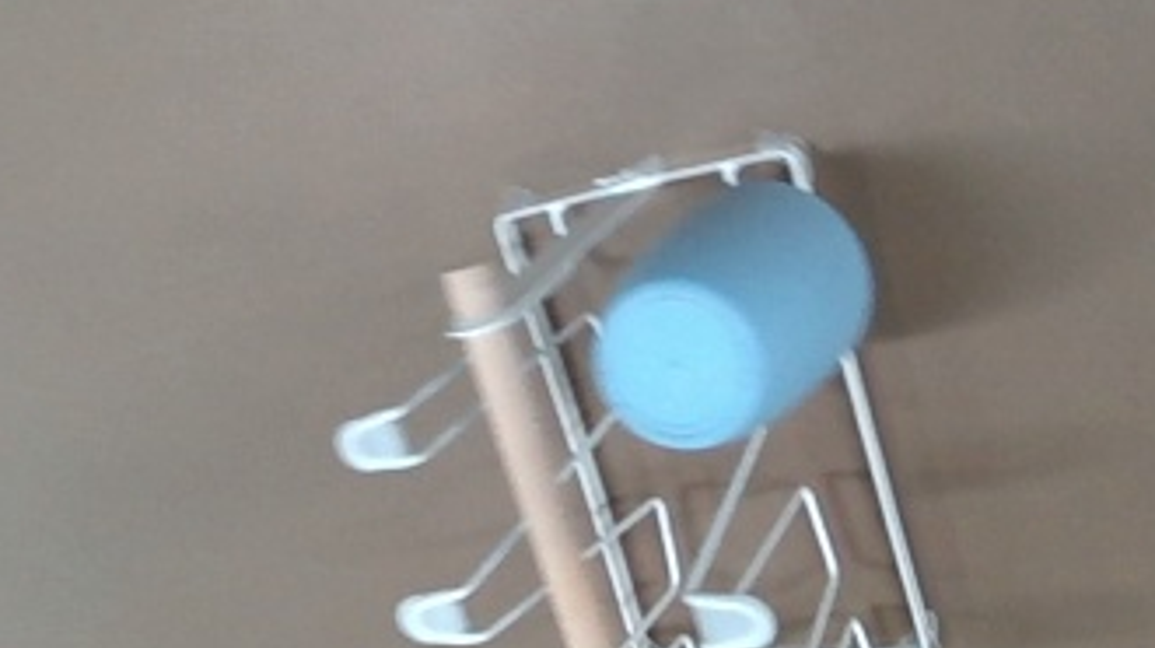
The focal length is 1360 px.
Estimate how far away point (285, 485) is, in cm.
67.7
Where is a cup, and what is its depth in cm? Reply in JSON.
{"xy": [729, 324], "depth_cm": 39.2}
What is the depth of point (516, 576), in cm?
65.0
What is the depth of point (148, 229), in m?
0.654
